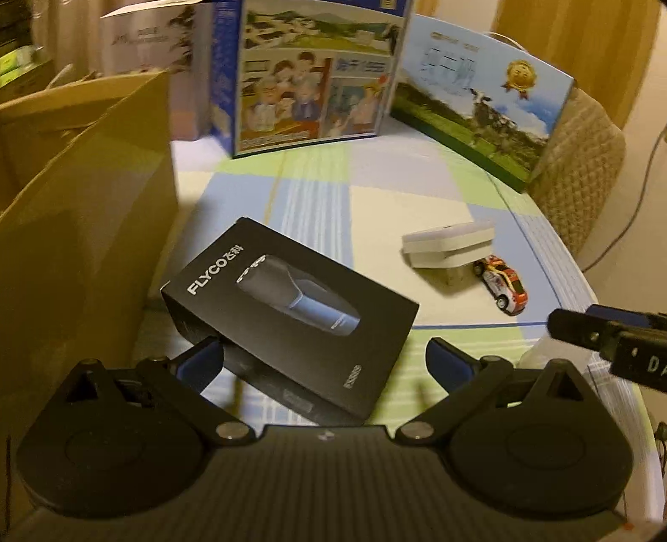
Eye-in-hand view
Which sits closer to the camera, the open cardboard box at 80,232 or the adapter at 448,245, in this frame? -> the open cardboard box
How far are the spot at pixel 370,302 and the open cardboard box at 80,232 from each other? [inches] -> 5.8 inches
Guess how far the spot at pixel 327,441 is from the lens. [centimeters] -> 5.8 centimeters
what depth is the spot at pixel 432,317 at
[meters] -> 0.231 meters
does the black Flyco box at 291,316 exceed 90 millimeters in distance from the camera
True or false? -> true
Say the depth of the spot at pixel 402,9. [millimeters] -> 286 millimeters
